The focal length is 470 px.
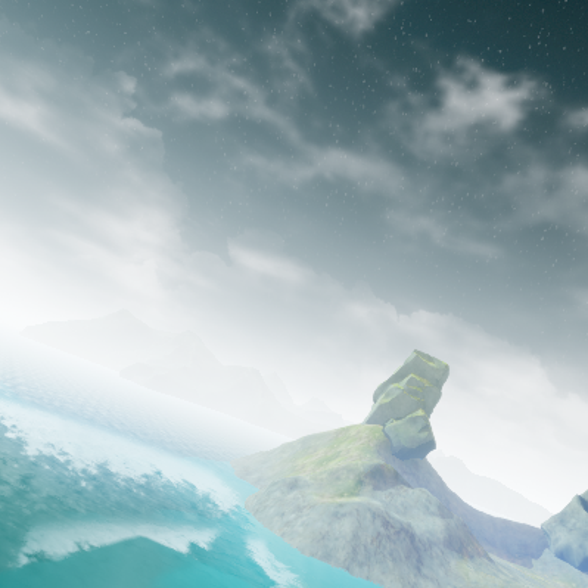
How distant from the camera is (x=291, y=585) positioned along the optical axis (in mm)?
35736

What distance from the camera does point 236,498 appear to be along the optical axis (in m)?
61.0

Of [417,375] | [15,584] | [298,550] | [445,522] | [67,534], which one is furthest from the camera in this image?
[417,375]

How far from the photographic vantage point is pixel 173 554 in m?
42.1

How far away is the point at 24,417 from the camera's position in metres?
80.8

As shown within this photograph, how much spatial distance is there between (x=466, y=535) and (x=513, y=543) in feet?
66.0

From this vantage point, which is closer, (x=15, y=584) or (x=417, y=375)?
(x=15, y=584)

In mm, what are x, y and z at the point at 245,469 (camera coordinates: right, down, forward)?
(-6529, 25082, 71230)

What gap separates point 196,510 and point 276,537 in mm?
20481

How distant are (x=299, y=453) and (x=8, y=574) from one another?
41901 millimetres

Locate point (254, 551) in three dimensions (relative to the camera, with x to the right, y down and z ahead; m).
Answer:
(-2.88, 20.40, 39.73)

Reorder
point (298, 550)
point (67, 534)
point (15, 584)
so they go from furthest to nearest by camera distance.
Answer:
point (67, 534)
point (298, 550)
point (15, 584)

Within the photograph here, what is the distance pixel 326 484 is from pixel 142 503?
2427cm

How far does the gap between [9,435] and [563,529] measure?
7618 centimetres

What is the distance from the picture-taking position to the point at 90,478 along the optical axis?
219ft

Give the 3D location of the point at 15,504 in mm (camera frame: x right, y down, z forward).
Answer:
(-28781, 21803, 53742)

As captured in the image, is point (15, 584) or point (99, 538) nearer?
point (15, 584)

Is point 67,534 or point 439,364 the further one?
point 439,364

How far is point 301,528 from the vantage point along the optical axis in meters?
41.6

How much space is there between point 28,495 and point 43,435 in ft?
73.1

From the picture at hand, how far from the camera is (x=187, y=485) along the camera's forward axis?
6457cm

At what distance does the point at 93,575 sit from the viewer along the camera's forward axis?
131 feet

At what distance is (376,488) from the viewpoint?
4874cm
